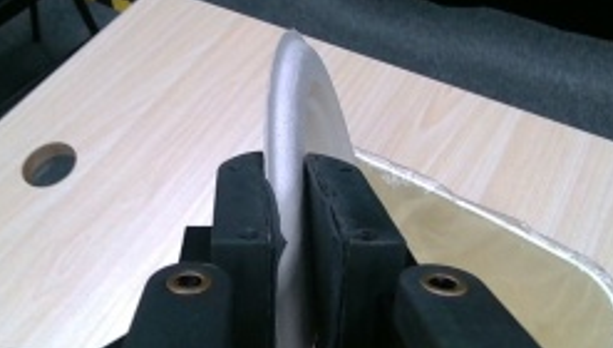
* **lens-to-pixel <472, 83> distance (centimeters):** 135.8
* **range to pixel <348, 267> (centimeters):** 7.9
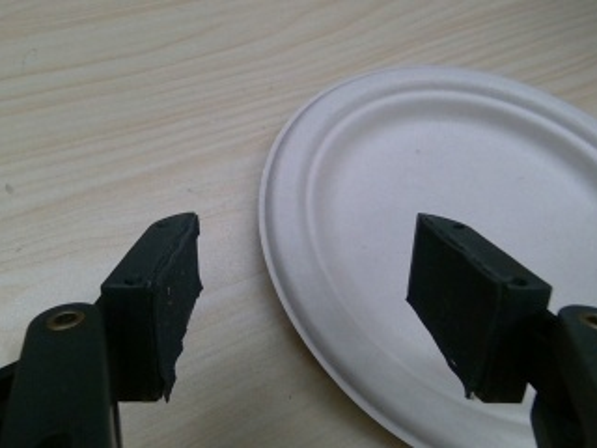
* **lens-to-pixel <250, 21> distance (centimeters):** 23.1
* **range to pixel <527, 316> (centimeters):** 7.1
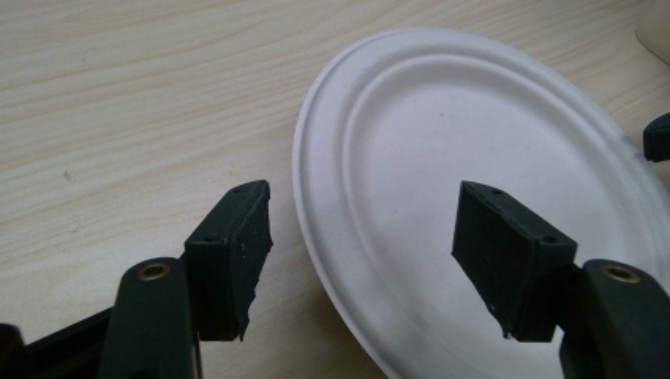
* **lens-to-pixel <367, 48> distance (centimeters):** 15.1
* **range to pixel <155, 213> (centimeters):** 14.4
